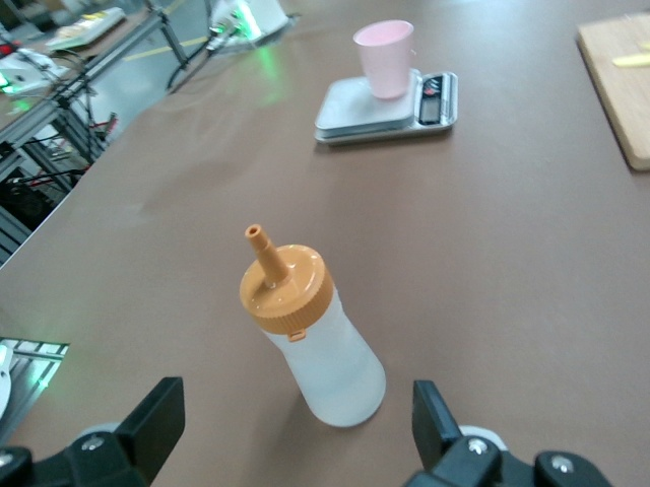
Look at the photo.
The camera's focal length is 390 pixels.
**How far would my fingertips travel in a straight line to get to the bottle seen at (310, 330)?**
0.062 m

